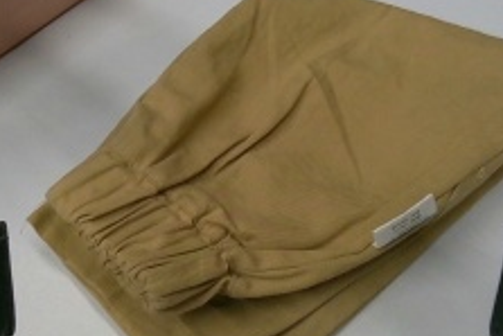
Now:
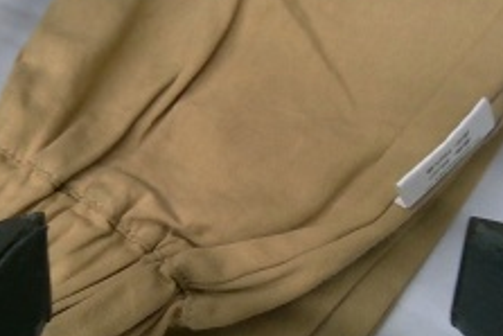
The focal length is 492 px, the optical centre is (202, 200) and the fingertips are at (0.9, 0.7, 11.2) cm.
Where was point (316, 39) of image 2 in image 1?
[345, 133]
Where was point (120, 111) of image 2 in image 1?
[206, 151]
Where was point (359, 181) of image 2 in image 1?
[353, 228]
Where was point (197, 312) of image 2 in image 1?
[239, 285]
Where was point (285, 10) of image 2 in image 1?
[329, 109]
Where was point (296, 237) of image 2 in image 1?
[308, 254]
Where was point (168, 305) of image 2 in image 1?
[221, 277]
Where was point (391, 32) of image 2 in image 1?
[392, 141]
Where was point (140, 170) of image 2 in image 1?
[215, 192]
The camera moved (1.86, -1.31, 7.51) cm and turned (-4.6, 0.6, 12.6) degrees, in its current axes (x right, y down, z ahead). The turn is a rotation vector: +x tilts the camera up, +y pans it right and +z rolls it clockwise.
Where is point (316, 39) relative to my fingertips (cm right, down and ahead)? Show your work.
In image 1: (345, 133)
Lens distortion: small
With the camera's turn undone = (345, 133) rotated by (4.6, -0.6, -12.6) degrees = (319, 63)
Shift in y = 63 − 39 = 24 px
Pixels from centre = 63 − 200 = -137 px
Depth = (focal length × move down − pixels from centre × move ahead) / shift = (492 × (-1.31) − (-137) × 7.51) / 24 = (-644.52 − (-1028.87)) / 24 = 384.35 / 24 = 16.0 cm
Right of the camera = (x − centre x) × depth / focal length = (316 − 202) × 16.0 / 492 = 3.7 cm
Down from the camera = (y − centre y) × depth / focal length = (39 − 200) × 16.0 / 492 = -5.2 cm
Offset = (right, down, depth) − fingertips = (3.7, -5.2, 16.0) − (0.9, 0.7, 11.2) = (2.8, -5.9, 4.8) cm
Between the fingers? no
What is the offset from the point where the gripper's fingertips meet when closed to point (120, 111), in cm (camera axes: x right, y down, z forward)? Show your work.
In image 1: (206, 151)
Lens distortion: small
With the camera's turn undone = (206, 151) rotated by (4.6, -0.6, -12.6) degrees = (186, 112)
Shift in x = 186 − 120 = 66 px
Pixels from centre = 186 − 202 = -16 px
Depth = (focal length × move right − pixels from centre × move ahead) / shift = (492 × 1.86 − (-16) × 7.51) / 66 = (915.12 − (-120.16)) / 66 = 1035.28 / 66 = 15.7 cm
Right of the camera = (x − centre x) × depth / focal length = (120 − 202) × 15.7 / 492 = -2.6 cm
Down from the camera = (y − centre y) × depth / focal length = (111 − 200) × 15.7 / 492 = -2.8 cm
Offset = (right, down, depth) − fingertips = (-2.6, -2.8, 15.7) − (0.9, 0.7, 11.2) = (-3.5, -3.5, 4.5) cm
Between the fingers? no
